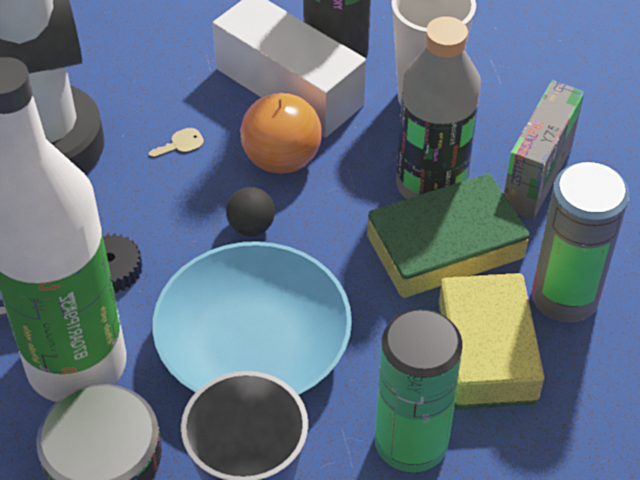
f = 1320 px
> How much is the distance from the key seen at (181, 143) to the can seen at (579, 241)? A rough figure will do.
371 mm
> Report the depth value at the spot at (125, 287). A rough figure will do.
1047 mm
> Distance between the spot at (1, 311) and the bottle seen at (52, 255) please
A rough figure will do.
192 mm
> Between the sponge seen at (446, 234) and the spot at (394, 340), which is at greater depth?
The sponge seen at (446, 234)
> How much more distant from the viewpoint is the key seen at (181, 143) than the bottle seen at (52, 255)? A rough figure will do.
295 mm
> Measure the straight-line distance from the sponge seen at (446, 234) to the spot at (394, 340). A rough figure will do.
207 mm
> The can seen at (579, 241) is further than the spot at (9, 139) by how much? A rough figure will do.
155 mm
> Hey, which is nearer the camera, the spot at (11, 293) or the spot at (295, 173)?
The spot at (11, 293)
